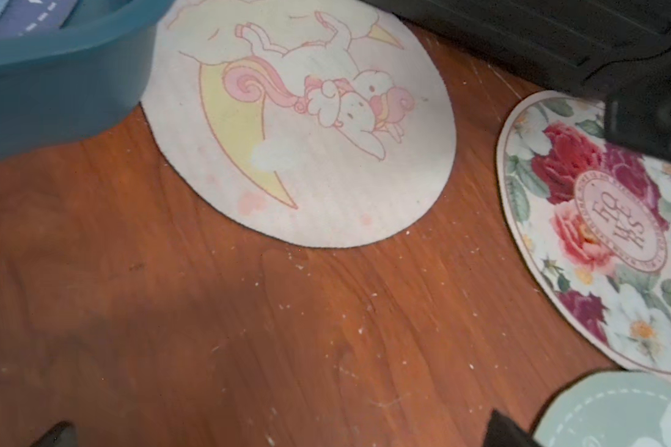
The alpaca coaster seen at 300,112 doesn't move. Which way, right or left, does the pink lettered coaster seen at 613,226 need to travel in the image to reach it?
left
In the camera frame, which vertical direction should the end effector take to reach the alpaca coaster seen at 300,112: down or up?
up
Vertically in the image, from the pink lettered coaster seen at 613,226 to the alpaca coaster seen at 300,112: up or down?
up
